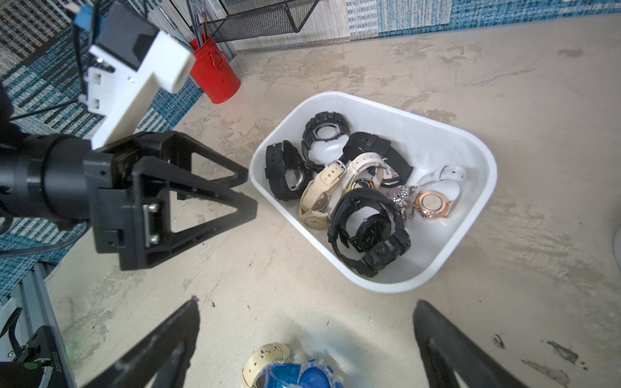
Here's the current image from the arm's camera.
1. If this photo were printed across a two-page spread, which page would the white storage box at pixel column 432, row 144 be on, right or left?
Right.
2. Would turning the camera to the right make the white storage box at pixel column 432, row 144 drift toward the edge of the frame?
No.
